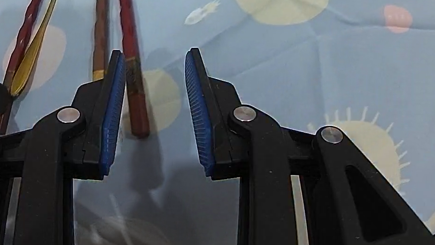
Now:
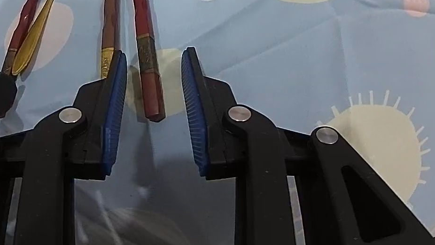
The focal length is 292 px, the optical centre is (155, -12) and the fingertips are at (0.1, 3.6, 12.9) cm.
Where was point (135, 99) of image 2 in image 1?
[124, 115]
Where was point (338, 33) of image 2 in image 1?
[317, 52]
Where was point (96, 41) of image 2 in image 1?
[87, 64]
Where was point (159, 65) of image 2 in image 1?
[145, 85]
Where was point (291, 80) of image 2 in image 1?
[269, 99]
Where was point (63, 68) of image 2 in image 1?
[57, 88]
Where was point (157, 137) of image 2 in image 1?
[143, 152]
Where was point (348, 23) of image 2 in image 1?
[327, 42]
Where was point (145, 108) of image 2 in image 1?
[132, 126]
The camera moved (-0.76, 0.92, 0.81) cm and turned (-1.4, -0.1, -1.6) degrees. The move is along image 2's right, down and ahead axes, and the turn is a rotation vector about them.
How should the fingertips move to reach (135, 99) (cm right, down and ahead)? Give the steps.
Same point in image 1: (124, 115)
Lens distortion: too large to triangulate
Depth by eye ~ 12.2 cm
Right of the camera ~ -0.8 cm
Down from the camera ~ 4.9 cm
Offset = (right, down, depth) - fingertips = (-0.8, 4.9, 12.2) - (0.1, 3.6, 12.9) = (-0.9, 1.3, -0.7) cm
Between the fingers? maybe
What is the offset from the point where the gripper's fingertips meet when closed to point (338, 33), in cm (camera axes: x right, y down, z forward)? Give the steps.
Same point in image 1: (317, 52)
Lens distortion: too large to triangulate
Depth by eye ~ 11.4 cm
Right of the camera ~ 8.5 cm
Down from the camera ~ 2.1 cm
Offset = (right, down, depth) - fingertips = (8.5, 2.1, 11.4) - (0.1, 3.6, 12.9) = (8.4, -1.5, -1.5) cm
Between the fingers? no
